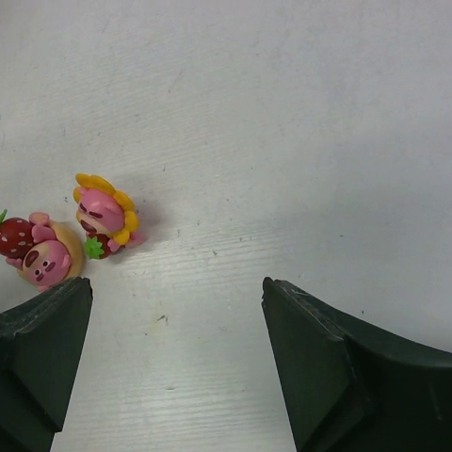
The flower toy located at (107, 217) gets reached by a sideways scan starting at the image centre if the scan goes which way, right or left?
left
Were the wrist camera rolled upside down about its lens axis, would the strawberry located at (11, 240) show up to the left or right of the flower toy?
right
